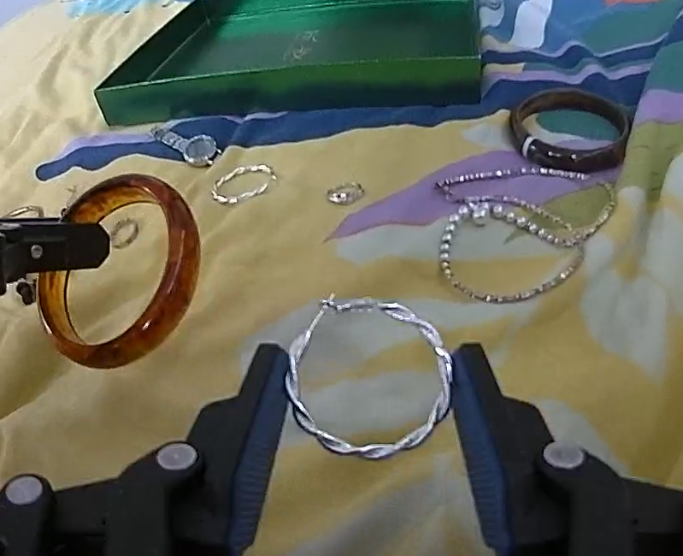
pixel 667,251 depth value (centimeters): 18
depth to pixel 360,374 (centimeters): 20
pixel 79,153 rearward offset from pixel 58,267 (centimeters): 20
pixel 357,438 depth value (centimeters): 18
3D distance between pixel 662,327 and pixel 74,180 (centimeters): 38
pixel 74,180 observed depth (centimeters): 35
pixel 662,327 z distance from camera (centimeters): 16
